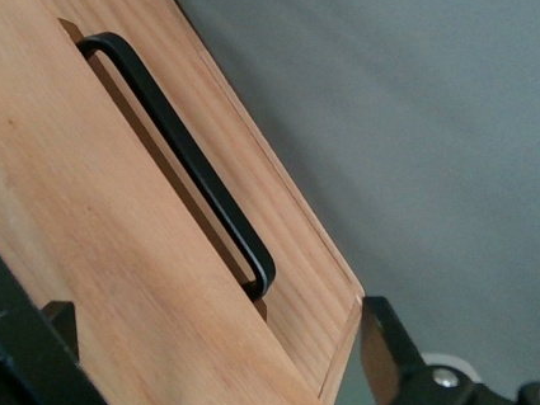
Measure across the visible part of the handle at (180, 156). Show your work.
True span ≈ 15.9 cm
Endpoints: (97, 35), (268, 285)
Span in pixels = √((268 − 97)² + (285 − 35)²) = 303 px
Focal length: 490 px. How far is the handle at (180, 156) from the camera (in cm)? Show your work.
Depth = focal length × true span ÷ span in pixels = 490 × 15.9 ÷ 303 = 25.7 cm
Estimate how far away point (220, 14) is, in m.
0.364
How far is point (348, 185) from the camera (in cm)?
37.2
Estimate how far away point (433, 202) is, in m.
0.348
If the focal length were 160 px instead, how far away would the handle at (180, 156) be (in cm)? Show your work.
Depth = focal length × true span ÷ span in pixels = 160 × 15.9 ÷ 303 = 8.4 cm
